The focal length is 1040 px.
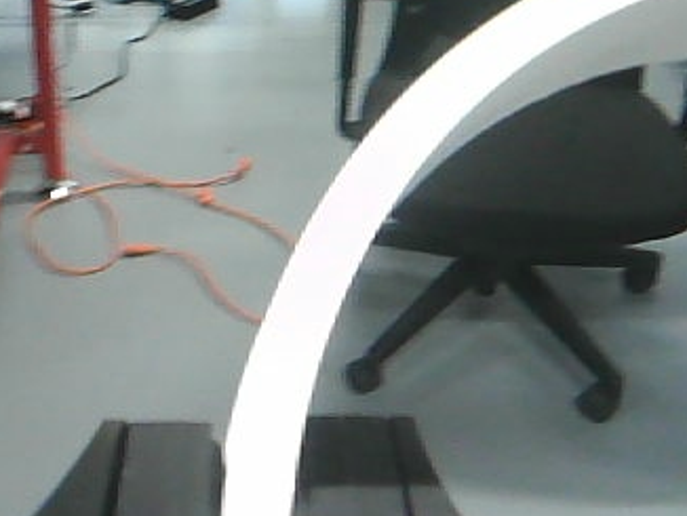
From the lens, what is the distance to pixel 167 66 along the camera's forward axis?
2.883 m

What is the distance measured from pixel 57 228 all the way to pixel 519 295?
0.917 metres

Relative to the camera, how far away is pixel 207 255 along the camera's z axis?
2.031m

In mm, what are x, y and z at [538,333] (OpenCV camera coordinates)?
(337, 131, 1877)

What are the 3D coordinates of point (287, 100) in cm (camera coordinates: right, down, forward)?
(-14.5, -41.5, 270.5)

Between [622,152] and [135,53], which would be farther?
[135,53]

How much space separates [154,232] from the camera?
209.4 cm

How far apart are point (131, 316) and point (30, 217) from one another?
1.330ft

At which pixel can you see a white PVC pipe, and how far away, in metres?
(430, 112), 0.113 metres

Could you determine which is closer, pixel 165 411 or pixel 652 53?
pixel 652 53

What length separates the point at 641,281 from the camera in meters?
2.037

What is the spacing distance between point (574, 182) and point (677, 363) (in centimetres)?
51.6

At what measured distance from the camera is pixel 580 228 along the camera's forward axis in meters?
1.509

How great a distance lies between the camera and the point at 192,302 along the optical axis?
1916 mm

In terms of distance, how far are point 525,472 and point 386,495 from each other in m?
1.584

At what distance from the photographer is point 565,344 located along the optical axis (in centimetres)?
176.5

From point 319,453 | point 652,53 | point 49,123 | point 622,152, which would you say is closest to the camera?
point 319,453

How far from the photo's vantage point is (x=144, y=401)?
5.572 ft
